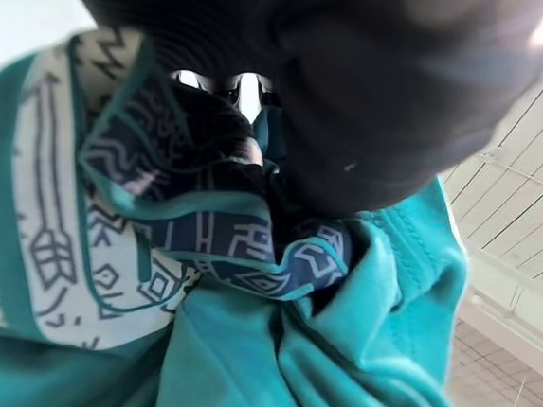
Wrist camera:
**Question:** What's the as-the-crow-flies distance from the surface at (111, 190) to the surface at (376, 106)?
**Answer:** I get 2.6 in.

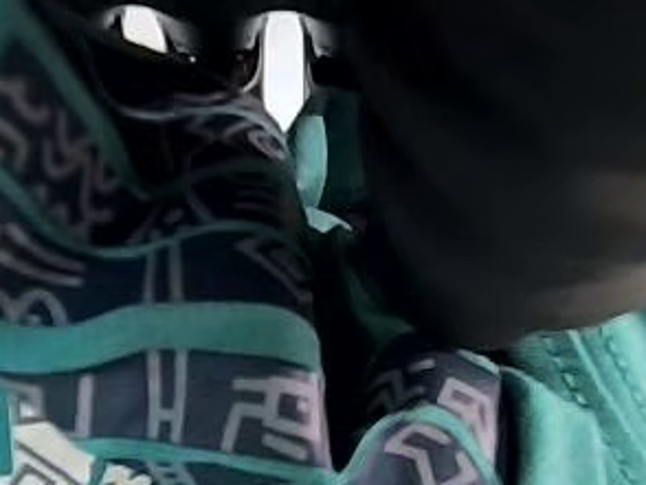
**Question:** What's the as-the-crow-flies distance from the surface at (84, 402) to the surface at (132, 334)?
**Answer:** I get 0.3 in.

